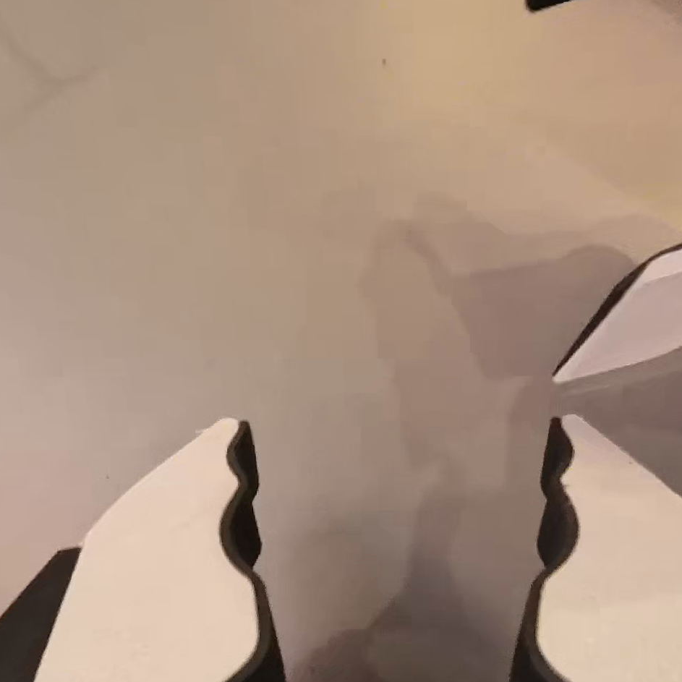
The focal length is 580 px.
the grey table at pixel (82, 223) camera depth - 22.4 cm
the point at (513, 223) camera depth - 21.2 cm
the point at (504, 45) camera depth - 25.6 cm
